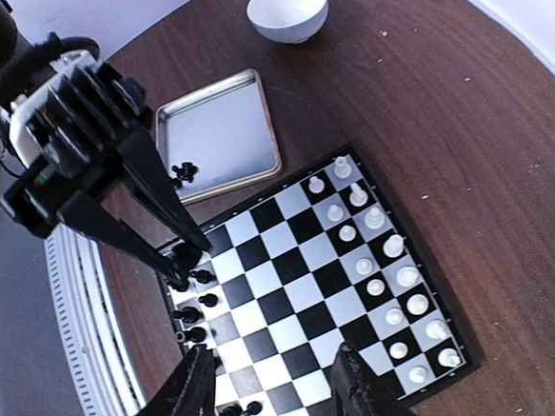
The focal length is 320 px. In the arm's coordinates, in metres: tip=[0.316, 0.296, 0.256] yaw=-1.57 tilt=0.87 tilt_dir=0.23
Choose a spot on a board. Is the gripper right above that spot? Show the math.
Board: pixel (290, 287)
Where the gripper would land: (333, 331)
Offset right in the picture: about -0.042 m
Offset up in the picture: about 0.048 m
Picture right, in the arm's axes = (cos(yaw), sin(yaw)) = (cos(-1.57), sin(-1.57)) = (0.001, -1.000)
Picture up, in the arm's axes = (-sin(yaw), cos(yaw)) = (1.000, 0.001)
Move = offset right * picture right + offset up * picture up = -0.042 * (0.001, -1.000) + 0.048 * (1.000, 0.001) = (0.048, 0.042) m
New position = tip + move = (0.316, 0.296) + (0.048, 0.042) = (0.364, 0.338) m
Distance to move = sqrt(0.048^2 + 0.042^2) = 0.064 m
Lined up (within 0.02 m)? 0.064 >= 0.02, so no
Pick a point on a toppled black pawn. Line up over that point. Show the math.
Toppled black pawn: pixel (188, 315)
Where the gripper would land: (333, 331)
Offset right in the picture: about -0.154 m
Offset up in the picture: about 0.019 m
Picture right, in the arm's axes = (cos(yaw), sin(yaw)) = (cos(-1.57), sin(-1.57)) = (0.001, -1.000)
Picture up, in the arm's axes = (-sin(yaw), cos(yaw)) = (1.000, 0.001)
Move = offset right * picture right + offset up * picture up = -0.154 * (0.001, -1.000) + 0.019 * (1.000, 0.001) = (0.019, 0.154) m
New position = tip + move = (0.316, 0.296) + (0.019, 0.154) = (0.335, 0.450) m
Distance to move = sqrt(0.019^2 + 0.154^2) = 0.155 m
Lined up before moving (within 0.02 m)? 0.155 >= 0.02, so no
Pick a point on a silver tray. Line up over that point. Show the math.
Silver tray: pixel (216, 128)
Where the gripper would land: (333, 331)
Offset right in the picture: about -0.139 m
Offset up in the picture: about 0.268 m
Picture right, in the arm's axes = (cos(yaw), sin(yaw)) = (cos(-1.57), sin(-1.57)) = (0.001, -1.000)
Picture up, in the arm's axes = (-sin(yaw), cos(yaw)) = (1.000, 0.001)
Move = offset right * picture right + offset up * picture up = -0.139 * (0.001, -1.000) + 0.268 * (1.000, 0.001) = (0.268, 0.139) m
New position = tip + move = (0.316, 0.296) + (0.268, 0.139) = (0.584, 0.435) m
Distance to move = sqrt(0.268^2 + 0.139^2) = 0.302 m
Lined up before moving (within 0.02 m)? 0.302 >= 0.02, so no
